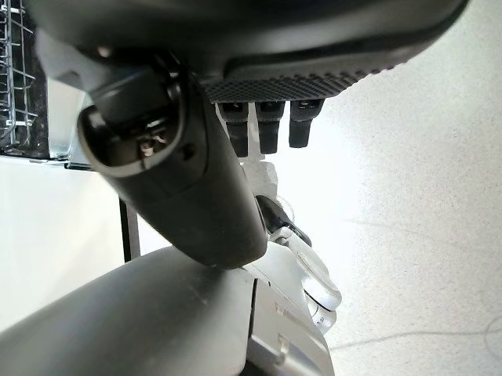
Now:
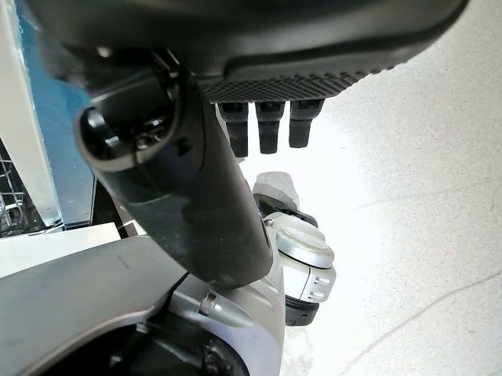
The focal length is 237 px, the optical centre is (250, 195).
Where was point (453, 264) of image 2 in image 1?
[422, 329]
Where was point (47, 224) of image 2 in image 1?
[52, 155]
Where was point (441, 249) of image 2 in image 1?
[417, 312]
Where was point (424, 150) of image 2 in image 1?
[440, 216]
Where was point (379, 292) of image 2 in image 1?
[344, 329]
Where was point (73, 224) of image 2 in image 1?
[77, 164]
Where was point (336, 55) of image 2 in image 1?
on the gripper
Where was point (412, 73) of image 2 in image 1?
[459, 138]
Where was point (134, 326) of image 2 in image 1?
out of view
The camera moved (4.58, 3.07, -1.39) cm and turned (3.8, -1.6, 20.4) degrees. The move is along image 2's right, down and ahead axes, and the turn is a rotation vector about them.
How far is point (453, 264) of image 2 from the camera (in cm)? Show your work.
Same point in image 1: (422, 329)
Lens distortion: small
Corrected for the turn = (422, 329) rotated by (-3.8, 1.6, -20.4) degrees = (479, 279)
Disparity in x = 479 - 453 = 26 px
Pixels from centre = 479 - 250 = 229 px
Depth = (focal length * move right - pixels from centre * move ahead) / disparity = (237 * 4.58 - 229 * (-1.39)) / 26 = (1085.46 - (-318.31)) / 26 = 1403.77 / 26 = 54.0 cm
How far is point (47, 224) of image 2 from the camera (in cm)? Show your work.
Same point in image 1: (52, 155)
Lens distortion: small
Corrected for the turn = (52, 155) rotated by (-3.8, 1.6, -20.4) degrees = (64, 240)
Disparity in x = 64 - 47 = 17 px
Pixels from centre = 64 - 250 = -186 px
Depth = (focal length * move right - pixels from centre * move ahead) / disparity = (237 * 4.58 - (-186) * (-1.39)) / 17 = (1085.46 - 258.54) / 17 = 826.92 / 17 = 48.6 cm
